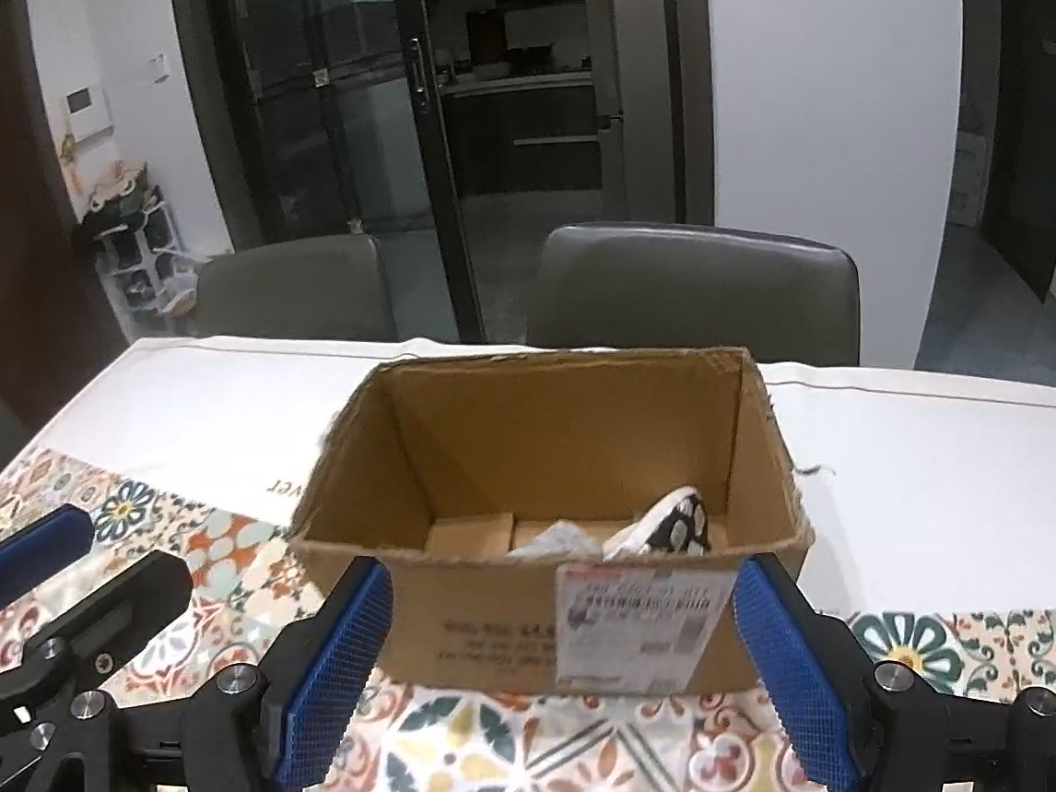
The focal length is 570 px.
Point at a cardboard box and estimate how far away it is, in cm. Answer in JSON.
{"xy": [453, 458], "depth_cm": 38.4}
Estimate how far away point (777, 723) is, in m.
0.28
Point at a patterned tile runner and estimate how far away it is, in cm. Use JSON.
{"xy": [704, 779], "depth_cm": 26.0}
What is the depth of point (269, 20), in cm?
125.1
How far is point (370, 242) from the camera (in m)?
0.69
